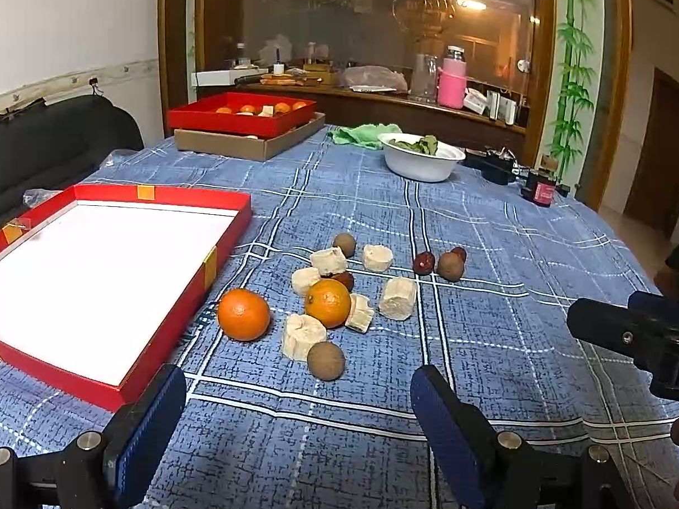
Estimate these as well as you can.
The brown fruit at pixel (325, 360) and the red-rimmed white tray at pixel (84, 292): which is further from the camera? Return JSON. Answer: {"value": "red-rimmed white tray"}
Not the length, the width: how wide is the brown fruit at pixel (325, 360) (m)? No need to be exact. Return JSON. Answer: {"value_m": 0.02}
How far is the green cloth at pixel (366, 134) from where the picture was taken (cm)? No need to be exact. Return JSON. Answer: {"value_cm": 66}
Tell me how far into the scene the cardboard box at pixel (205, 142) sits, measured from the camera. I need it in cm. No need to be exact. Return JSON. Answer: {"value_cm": 58}
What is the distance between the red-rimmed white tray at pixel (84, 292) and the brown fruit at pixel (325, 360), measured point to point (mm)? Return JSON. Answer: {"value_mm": 203}
